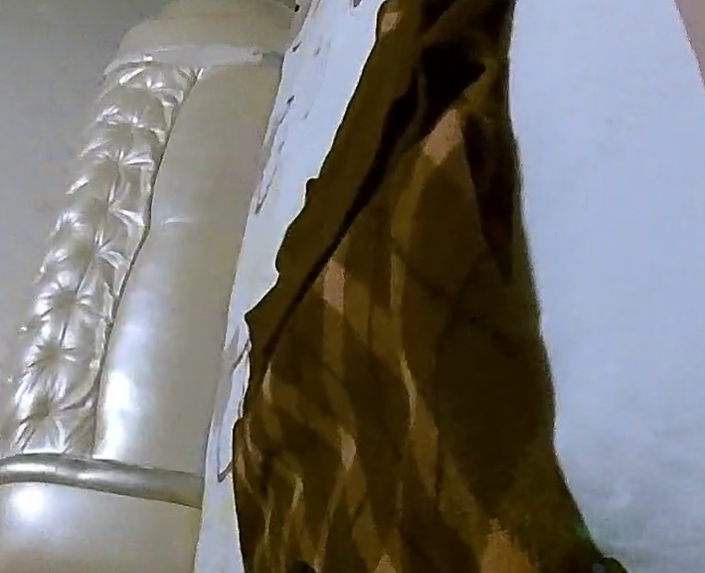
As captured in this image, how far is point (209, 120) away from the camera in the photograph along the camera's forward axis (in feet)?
5.296

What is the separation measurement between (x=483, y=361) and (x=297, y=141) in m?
0.727

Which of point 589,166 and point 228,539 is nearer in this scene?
point 589,166

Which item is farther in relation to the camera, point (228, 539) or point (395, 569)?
point (228, 539)

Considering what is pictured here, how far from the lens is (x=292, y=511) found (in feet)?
1.052

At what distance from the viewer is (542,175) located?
14.9 centimetres

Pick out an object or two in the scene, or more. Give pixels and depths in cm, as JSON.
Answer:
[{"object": "padded headboard", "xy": [96, 335], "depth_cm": 132.0}]

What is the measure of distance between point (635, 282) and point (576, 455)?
3.5cm

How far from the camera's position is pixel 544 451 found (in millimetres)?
117

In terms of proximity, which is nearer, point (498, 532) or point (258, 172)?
point (498, 532)

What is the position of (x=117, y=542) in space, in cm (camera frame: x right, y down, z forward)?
(-48.4, 47.5, 107.9)

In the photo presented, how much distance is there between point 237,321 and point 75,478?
1.564 ft

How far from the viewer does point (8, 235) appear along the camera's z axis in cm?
166.1

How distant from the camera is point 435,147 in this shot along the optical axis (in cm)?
17.1

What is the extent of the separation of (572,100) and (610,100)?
0.018 metres

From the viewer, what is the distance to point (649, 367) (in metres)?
0.094

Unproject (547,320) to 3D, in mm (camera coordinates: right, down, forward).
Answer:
(43, 7, 130)

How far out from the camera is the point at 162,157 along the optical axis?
5.114 feet
